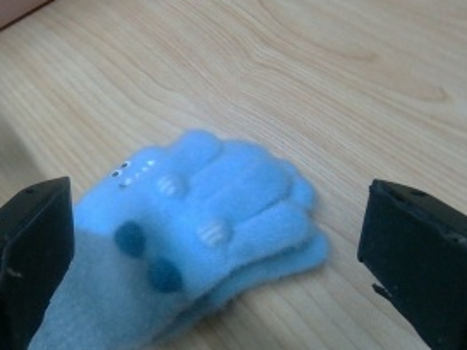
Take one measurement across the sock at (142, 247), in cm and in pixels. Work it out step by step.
Actual span ≈ 7.2 cm
Edge pixels: (105, 181), (186, 324)
Apparent span = √((186 − 105)² + (324 − 181)²) = 164 px
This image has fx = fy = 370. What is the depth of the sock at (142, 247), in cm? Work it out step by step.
Depth = focal length × actual span / apparent span = 370 × 7.2 / 164 = 16.2 cm
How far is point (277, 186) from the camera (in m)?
0.164
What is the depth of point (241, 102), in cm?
20.8
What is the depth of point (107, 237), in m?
0.158
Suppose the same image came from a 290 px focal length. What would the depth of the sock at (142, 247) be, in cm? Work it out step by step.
Depth = focal length × actual span / apparent span = 290 × 7.2 / 164 = 12.7 cm
